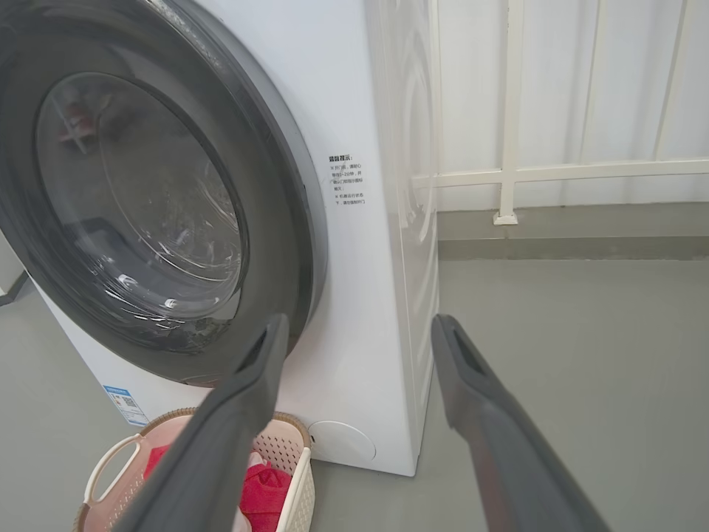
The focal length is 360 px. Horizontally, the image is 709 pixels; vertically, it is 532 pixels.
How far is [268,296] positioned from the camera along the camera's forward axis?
357 mm

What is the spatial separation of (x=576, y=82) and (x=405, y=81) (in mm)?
740

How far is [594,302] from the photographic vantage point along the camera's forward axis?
797mm

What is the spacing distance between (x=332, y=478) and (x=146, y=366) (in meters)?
0.31

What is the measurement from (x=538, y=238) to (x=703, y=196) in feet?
1.61

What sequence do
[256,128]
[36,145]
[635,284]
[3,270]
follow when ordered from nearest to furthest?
[256,128]
[36,145]
[635,284]
[3,270]

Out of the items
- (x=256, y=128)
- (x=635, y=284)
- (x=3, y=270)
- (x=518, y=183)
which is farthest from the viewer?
(x=3, y=270)

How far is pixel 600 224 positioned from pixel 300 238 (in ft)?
3.16

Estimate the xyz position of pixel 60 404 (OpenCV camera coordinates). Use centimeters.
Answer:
(-66.3, 31.3, 77.5)

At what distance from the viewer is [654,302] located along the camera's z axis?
0.77 m

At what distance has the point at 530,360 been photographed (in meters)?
0.68

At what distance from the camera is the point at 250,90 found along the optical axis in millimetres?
273

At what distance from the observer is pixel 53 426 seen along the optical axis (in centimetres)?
71.9

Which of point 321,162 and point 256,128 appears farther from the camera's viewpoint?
point 321,162

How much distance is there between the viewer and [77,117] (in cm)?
38.8

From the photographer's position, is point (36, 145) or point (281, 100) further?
point (36, 145)

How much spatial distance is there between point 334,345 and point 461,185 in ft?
2.46

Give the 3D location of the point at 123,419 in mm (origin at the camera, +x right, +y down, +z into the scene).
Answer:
(-470, 313, 710)

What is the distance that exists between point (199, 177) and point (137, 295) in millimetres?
215

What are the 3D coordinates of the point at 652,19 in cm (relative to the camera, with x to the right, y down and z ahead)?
(66.5, -55.0, 77.4)

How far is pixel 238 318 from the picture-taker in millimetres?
395

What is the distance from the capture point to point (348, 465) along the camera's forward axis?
54.4 centimetres
